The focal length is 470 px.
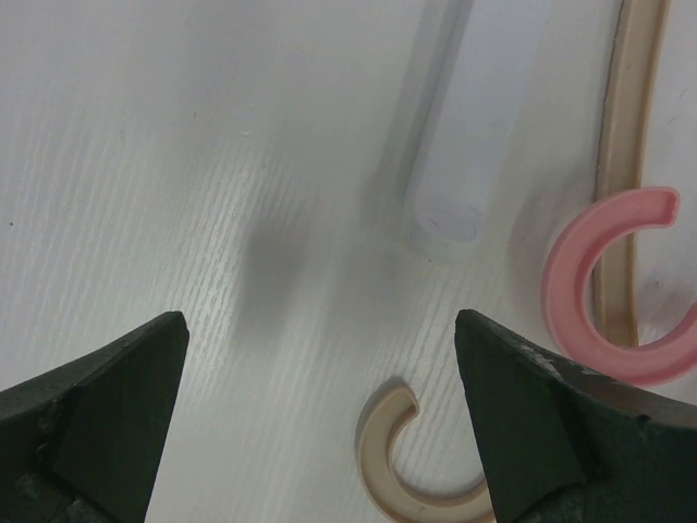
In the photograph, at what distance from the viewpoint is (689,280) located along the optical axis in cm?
21.1

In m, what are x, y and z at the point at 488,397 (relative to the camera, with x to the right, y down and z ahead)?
(0.036, 0.035, 0.123)

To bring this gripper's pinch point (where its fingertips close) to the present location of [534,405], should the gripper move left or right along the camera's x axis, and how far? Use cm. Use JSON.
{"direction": "right", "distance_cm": 4.7}

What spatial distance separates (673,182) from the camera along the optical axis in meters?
0.206

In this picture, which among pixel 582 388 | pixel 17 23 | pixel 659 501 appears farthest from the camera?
pixel 17 23

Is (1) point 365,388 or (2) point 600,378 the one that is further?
(1) point 365,388

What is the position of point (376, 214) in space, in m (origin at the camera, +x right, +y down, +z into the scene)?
(0.011, -0.020, 0.201)

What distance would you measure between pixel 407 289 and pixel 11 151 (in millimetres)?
178

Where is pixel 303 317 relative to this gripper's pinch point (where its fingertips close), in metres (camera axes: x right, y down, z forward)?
(-0.011, 0.005, 0.056)

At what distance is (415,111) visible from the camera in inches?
7.76

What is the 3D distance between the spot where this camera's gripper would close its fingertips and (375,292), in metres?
0.061

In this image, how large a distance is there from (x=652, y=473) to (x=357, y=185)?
0.502 ft

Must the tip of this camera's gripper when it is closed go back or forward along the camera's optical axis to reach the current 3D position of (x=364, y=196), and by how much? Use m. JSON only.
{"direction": "forward", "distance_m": 0.051}

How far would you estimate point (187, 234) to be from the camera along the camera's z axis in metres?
0.198

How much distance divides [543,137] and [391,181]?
0.066 m

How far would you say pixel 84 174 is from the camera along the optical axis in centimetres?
19.3

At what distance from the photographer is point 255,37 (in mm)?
190

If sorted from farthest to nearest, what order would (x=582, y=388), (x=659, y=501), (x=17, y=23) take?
(x=17, y=23), (x=582, y=388), (x=659, y=501)

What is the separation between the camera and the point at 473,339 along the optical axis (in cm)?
13.4

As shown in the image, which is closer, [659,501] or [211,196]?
[659,501]

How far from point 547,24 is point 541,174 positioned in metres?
0.061

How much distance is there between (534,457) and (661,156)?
16.6cm

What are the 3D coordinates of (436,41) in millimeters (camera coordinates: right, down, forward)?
(36, -90, 194)

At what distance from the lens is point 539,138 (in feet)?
0.659

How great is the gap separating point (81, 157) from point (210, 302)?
82 millimetres

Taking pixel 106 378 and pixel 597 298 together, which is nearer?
pixel 106 378

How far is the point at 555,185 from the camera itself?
0.204 m
